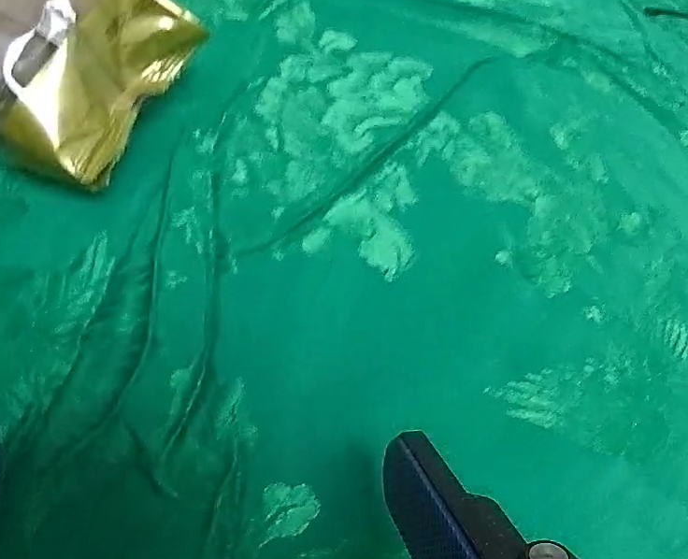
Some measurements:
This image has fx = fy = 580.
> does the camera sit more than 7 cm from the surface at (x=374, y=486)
yep
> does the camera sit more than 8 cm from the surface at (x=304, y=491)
yep
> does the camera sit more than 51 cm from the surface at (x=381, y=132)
nope
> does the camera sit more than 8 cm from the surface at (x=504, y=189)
yep
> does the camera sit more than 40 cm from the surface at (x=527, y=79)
nope
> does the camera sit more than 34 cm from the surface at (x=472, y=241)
nope
